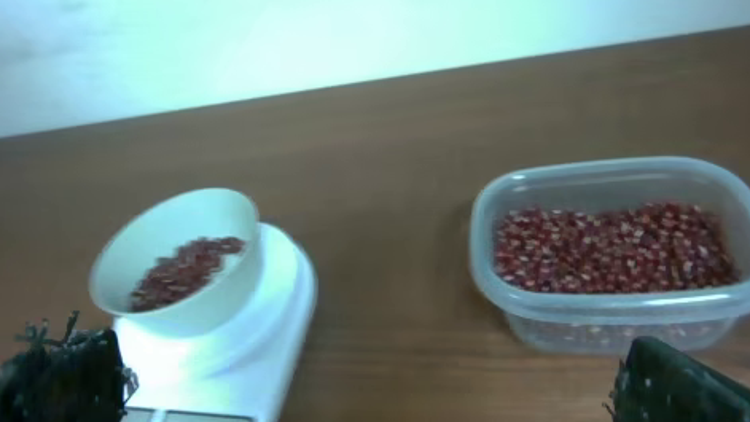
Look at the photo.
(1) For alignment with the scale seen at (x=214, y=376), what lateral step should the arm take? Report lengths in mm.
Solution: 110 mm left
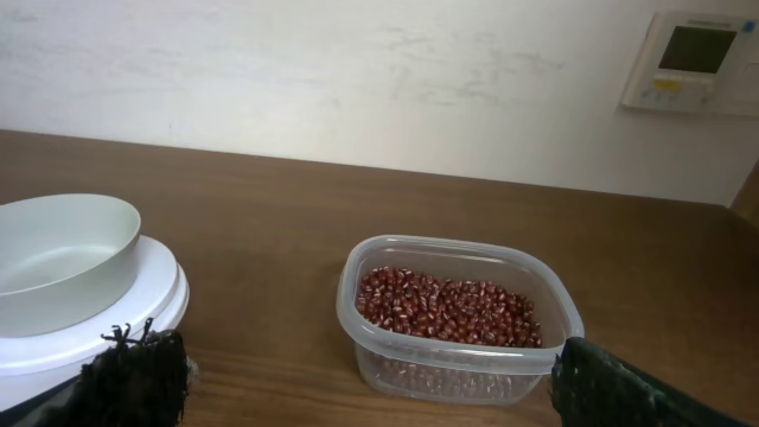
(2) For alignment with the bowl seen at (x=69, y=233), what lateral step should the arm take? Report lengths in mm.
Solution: 249 mm left
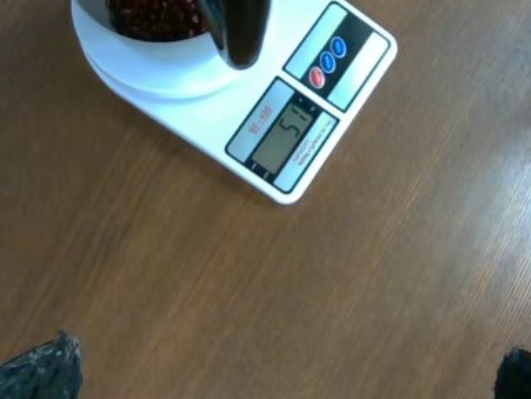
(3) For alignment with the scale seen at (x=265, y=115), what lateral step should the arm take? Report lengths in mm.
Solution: 22 mm left
